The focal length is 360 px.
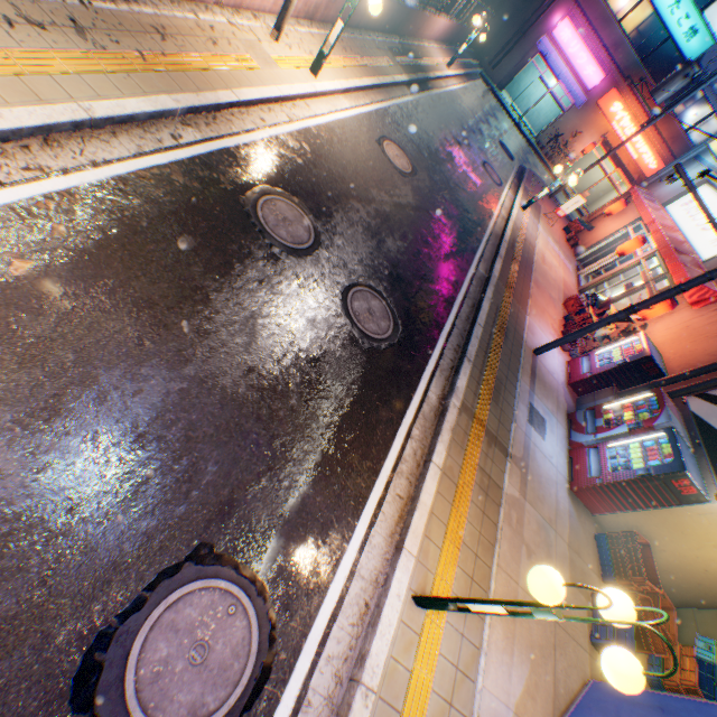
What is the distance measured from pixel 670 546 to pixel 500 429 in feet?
14.9

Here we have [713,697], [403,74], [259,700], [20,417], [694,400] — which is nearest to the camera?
[20,417]

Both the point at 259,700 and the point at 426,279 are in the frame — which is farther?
the point at 426,279

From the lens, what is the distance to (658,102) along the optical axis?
54.9ft

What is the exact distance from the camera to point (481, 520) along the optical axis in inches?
220

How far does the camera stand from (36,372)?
10.2 ft

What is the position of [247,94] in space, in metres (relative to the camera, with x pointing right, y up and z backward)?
(-1.98, 4.69, -6.38)

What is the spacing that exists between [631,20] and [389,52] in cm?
2090

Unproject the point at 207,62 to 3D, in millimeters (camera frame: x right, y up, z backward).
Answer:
(-2545, 5005, -6055)

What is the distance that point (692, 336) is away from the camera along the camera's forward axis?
9.48 metres

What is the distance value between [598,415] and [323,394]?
288 inches

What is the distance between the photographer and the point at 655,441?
7.41 m

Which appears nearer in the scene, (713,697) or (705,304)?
(713,697)

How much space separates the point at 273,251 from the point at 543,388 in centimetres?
751

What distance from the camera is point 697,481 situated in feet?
21.6

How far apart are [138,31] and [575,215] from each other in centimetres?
2893

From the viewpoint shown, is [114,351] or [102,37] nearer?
[114,351]

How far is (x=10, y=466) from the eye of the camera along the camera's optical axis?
2764 mm

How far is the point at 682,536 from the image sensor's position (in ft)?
23.7

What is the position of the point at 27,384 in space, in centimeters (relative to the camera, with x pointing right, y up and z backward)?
(-279, -22, -303)

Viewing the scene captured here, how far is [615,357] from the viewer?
32.2ft

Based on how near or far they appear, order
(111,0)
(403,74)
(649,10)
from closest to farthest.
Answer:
(111,0), (403,74), (649,10)

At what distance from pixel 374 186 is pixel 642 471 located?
26.7 ft
